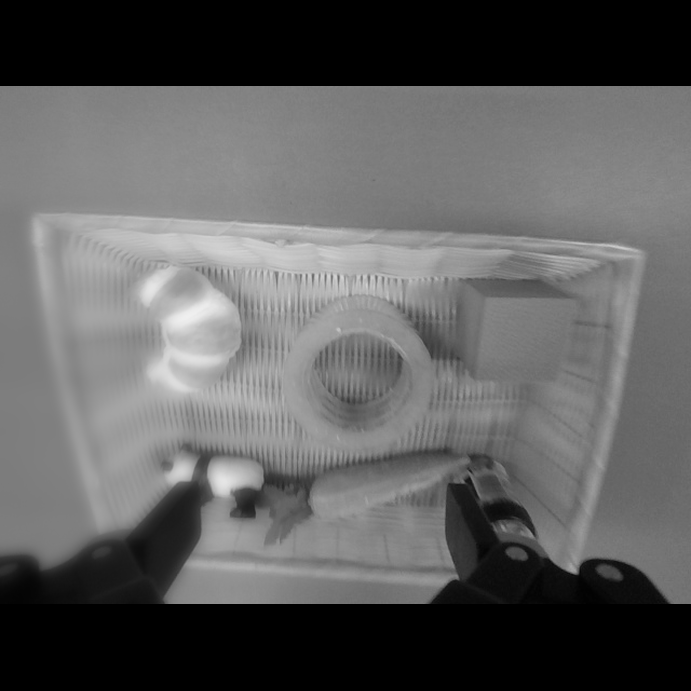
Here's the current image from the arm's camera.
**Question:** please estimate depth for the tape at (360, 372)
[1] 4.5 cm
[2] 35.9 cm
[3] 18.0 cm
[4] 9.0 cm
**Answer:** [2]

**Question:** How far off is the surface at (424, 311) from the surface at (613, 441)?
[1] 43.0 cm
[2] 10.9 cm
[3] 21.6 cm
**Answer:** [3]

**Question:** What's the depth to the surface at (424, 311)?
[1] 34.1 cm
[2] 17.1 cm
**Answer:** [1]

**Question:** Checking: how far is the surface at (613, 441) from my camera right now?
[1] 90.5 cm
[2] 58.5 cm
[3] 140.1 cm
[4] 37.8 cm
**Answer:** [4]

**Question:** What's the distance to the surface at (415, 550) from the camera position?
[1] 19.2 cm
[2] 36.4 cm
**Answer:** [2]

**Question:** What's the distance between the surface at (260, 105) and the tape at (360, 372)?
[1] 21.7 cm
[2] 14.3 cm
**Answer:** [1]

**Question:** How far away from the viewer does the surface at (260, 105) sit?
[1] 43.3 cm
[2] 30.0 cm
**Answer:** [2]

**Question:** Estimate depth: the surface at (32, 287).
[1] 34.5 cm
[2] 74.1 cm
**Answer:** [1]

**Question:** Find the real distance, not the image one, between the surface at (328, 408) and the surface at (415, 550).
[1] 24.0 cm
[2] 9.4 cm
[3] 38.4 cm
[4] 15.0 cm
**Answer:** [4]

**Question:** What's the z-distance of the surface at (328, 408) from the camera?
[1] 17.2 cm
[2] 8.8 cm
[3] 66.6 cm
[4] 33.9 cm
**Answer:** [4]

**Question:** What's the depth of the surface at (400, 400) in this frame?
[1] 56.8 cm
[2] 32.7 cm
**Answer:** [2]

